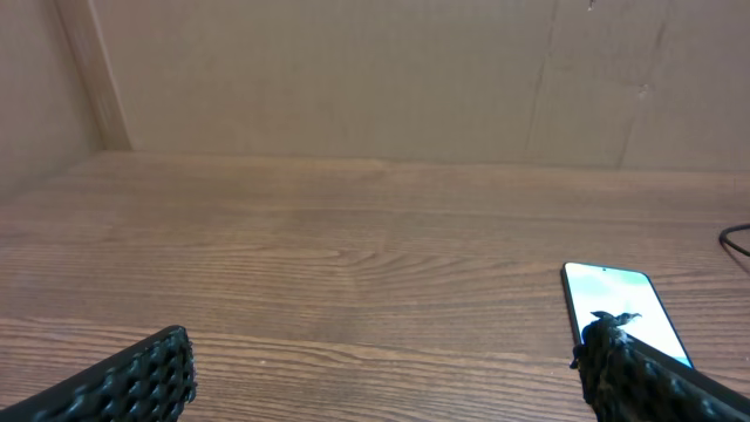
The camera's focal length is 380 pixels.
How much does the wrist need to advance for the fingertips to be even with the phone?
~20.8 centimeters

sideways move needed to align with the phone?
21.1 centimeters right

